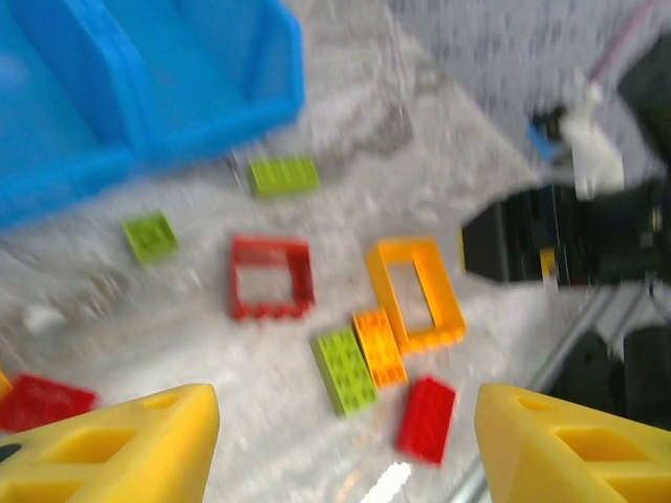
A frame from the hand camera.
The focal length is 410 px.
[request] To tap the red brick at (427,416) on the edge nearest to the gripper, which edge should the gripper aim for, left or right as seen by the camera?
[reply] left
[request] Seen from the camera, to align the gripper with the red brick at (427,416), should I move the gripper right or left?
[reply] right
